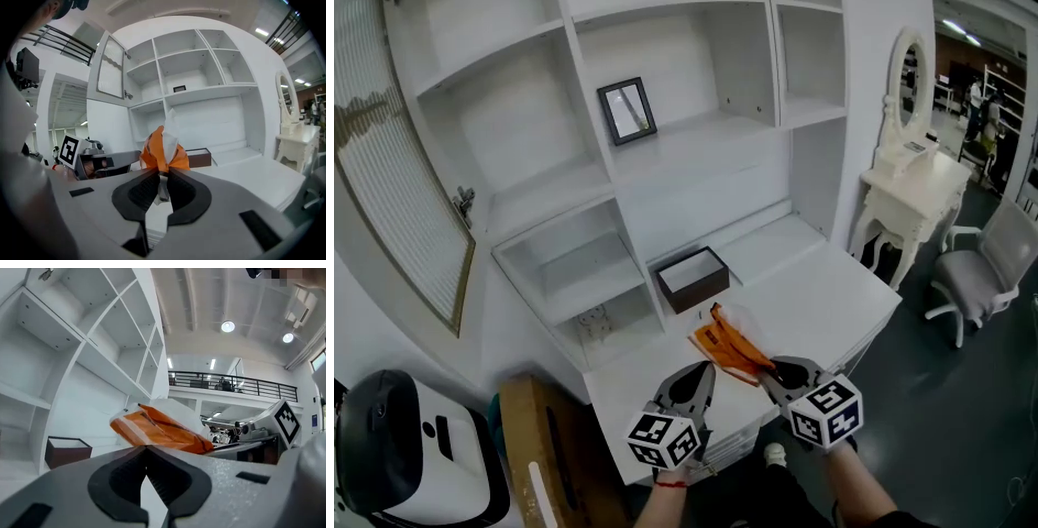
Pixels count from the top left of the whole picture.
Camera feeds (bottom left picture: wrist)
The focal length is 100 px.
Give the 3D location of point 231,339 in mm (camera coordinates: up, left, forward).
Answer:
(3106, -3869, 4724)

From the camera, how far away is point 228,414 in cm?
535.8

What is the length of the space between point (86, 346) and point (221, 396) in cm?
459.7

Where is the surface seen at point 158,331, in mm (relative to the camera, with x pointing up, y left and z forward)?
(644, 23, 882)

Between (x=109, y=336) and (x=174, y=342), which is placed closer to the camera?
(x=109, y=336)

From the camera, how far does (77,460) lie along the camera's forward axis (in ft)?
1.031

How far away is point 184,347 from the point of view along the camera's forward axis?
5446 mm

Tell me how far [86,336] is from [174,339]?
20.442 feet

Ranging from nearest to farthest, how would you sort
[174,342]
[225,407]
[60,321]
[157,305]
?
[60,321] < [157,305] < [225,407] < [174,342]

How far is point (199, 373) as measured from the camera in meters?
4.785

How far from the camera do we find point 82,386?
1.595 ft

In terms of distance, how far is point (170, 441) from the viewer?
4.85 inches

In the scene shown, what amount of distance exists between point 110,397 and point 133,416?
0.723m

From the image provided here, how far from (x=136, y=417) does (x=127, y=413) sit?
0.041ft

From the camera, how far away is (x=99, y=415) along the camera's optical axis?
0.643m

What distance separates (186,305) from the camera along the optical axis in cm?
390.0

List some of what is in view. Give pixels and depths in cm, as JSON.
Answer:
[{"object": "pack", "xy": [159, 430], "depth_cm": 12.4}]

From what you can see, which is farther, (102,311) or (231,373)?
(231,373)
